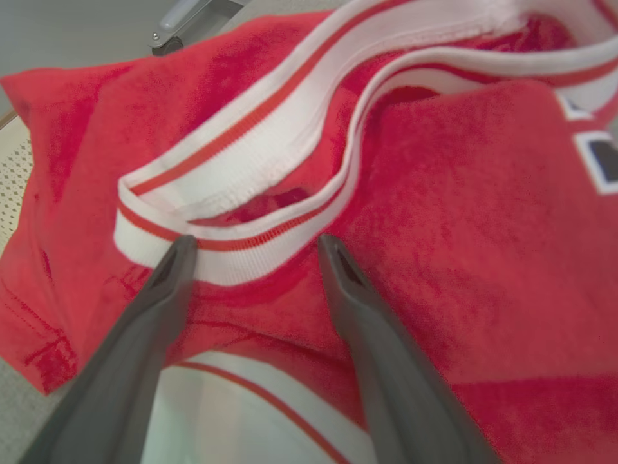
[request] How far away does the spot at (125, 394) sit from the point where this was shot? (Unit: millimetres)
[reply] 55 mm
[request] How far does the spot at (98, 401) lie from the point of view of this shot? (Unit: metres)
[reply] 0.052 m
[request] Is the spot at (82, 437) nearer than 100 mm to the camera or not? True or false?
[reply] true
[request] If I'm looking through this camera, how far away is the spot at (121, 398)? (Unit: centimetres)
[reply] 5.4 cm
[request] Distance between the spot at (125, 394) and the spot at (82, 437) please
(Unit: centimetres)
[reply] 0.9 cm
